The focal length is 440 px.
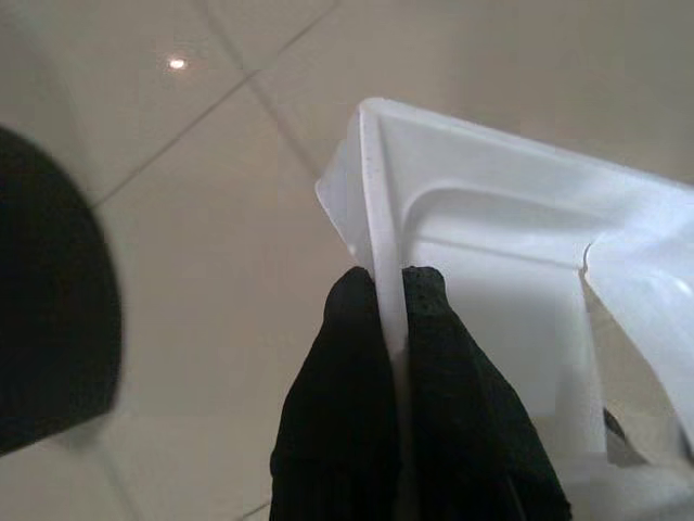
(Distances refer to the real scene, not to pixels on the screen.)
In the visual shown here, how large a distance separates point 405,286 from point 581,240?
0.384 feet

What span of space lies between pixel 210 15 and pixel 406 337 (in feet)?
2.612

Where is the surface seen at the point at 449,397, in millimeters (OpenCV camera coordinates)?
(14, 19, 62)

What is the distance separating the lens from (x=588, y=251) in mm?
172

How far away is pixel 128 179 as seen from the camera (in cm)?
79.4

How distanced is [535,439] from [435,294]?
0.092 feet

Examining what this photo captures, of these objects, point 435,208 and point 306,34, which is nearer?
point 435,208

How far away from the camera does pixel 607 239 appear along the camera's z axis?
0.167 metres

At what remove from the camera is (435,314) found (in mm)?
74

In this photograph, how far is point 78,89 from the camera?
83.8 cm

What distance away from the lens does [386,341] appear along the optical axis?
0.070 metres

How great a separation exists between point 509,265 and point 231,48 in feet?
2.238

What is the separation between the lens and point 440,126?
0.368 ft

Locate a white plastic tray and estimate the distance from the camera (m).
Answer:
(509, 262), 0.159 m

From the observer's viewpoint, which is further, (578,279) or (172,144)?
(172,144)

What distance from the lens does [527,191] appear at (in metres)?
0.135

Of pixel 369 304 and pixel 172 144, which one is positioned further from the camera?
pixel 172 144

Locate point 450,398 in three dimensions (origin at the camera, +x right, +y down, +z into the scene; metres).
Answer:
(0.015, 0.019, 0.062)
